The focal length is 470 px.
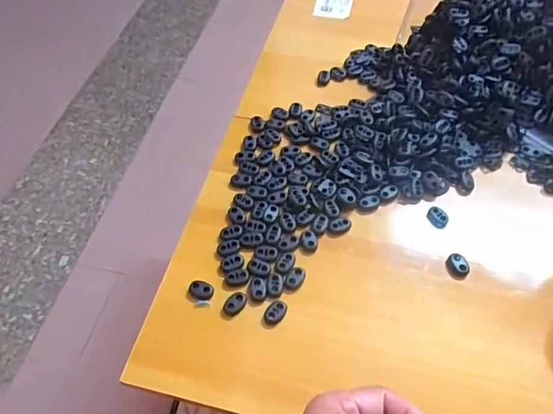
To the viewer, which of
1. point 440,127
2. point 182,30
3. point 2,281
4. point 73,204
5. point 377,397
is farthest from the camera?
point 182,30

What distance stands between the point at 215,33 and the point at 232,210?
111.3 centimetres

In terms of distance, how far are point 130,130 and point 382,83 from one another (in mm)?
841

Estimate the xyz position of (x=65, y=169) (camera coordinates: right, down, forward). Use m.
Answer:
(-0.518, -0.091, 1.141)

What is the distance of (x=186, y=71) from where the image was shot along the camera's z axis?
1.344m

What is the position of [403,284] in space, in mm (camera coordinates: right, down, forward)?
(112, 69, 410)

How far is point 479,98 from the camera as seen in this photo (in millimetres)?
492

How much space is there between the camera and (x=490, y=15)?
517 mm

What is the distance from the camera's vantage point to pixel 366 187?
0.456 meters

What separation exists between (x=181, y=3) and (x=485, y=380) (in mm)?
1512

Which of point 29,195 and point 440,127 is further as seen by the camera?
point 29,195

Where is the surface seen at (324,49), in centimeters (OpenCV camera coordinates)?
(6.2, -20.1, 59.4)

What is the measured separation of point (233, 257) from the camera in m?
0.417

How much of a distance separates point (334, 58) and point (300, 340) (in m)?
0.363

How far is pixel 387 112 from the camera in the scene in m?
0.506

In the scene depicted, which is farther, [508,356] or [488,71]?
[488,71]

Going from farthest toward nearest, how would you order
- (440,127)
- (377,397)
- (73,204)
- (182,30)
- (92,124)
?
1. (182,30)
2. (92,124)
3. (73,204)
4. (440,127)
5. (377,397)

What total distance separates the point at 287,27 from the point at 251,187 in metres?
0.272

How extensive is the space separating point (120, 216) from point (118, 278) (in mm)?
153

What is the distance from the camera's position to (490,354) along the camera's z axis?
374 millimetres

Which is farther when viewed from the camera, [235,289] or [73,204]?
[73,204]

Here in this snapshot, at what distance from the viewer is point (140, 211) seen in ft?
3.396

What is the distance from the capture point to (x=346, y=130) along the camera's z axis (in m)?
0.501
